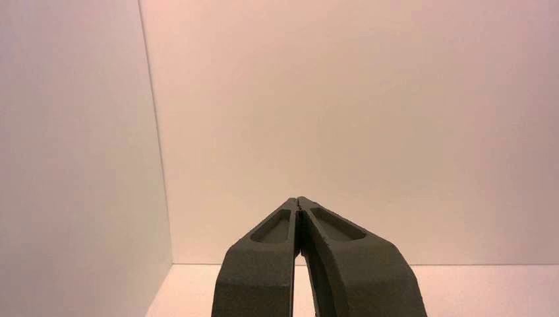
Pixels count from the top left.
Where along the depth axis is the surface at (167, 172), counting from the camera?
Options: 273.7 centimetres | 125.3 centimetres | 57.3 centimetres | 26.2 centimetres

57.3 centimetres

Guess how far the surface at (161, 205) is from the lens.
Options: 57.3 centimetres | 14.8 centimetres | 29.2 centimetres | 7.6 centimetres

57.3 centimetres

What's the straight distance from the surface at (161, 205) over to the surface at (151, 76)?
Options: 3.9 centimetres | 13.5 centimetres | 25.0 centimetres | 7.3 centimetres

25.0 centimetres

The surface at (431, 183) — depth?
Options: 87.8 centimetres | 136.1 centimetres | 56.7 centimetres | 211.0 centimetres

56.7 centimetres

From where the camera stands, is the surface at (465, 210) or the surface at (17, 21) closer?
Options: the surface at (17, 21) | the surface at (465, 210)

the surface at (17, 21)

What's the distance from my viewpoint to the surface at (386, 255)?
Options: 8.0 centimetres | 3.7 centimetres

8.0 centimetres

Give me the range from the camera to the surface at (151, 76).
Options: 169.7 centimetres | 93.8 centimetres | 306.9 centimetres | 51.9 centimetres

51.9 centimetres

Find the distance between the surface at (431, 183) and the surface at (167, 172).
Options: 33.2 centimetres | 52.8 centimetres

52.8 centimetres

